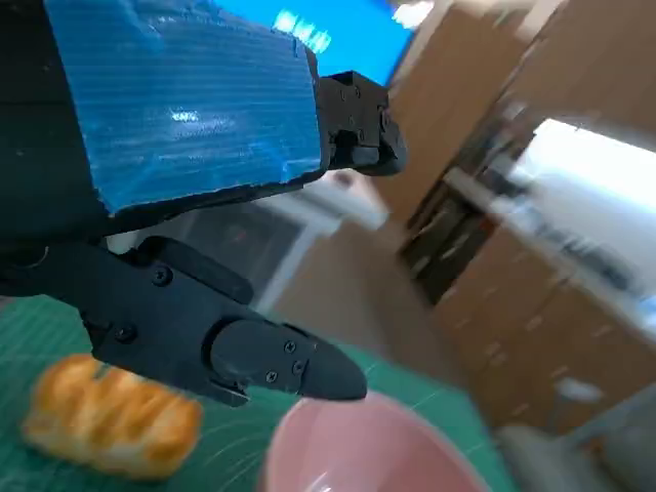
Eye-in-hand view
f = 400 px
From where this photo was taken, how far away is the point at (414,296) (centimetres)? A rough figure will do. 280 centimetres
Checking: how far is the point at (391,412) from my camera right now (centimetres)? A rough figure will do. 35 centimetres
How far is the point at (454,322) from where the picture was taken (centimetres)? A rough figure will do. 238 centimetres
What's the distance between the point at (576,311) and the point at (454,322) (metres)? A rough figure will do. 0.74 metres
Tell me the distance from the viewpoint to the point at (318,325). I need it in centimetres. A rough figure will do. 183 centimetres
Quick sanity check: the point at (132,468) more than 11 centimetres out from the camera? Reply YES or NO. YES
